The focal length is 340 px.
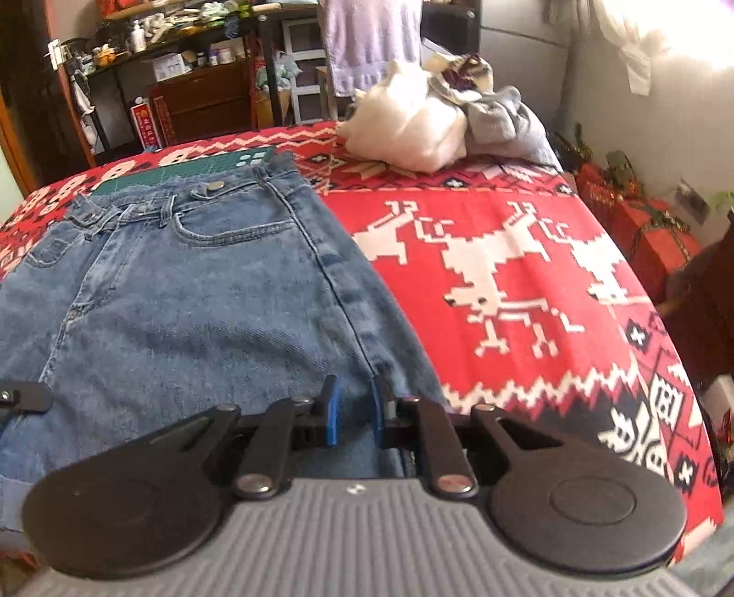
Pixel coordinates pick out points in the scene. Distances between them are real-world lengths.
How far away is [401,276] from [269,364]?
0.107 meters

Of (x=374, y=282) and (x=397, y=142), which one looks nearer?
(x=374, y=282)

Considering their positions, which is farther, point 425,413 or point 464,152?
point 464,152

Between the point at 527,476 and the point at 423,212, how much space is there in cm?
25.5

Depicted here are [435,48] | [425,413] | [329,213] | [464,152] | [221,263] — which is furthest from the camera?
[435,48]

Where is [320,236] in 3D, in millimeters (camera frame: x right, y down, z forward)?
(-26, -49, 253)

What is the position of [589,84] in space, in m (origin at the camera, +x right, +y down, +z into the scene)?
(1.085, -1.005, 1.056)

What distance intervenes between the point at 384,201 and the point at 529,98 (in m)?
1.598

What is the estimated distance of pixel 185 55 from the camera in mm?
1295

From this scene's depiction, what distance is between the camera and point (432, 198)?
296 millimetres

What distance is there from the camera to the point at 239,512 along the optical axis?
1.82 inches

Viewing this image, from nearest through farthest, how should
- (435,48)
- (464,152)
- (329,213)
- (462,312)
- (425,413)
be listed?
1. (425,413)
2. (462,312)
3. (329,213)
4. (464,152)
5. (435,48)

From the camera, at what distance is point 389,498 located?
0.166 feet

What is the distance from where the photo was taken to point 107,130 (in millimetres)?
1631

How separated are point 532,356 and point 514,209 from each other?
0.516 feet

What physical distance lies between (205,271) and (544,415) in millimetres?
240

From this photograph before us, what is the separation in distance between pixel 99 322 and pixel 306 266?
6.42 inches

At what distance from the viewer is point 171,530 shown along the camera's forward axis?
0.038m

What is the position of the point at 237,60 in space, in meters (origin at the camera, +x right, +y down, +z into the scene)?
(-0.589, -1.207, 1.324)

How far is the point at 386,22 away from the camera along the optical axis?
29.85 inches

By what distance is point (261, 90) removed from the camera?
1.401 meters

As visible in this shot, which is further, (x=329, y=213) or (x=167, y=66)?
(x=167, y=66)

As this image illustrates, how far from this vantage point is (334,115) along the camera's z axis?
1.029 metres
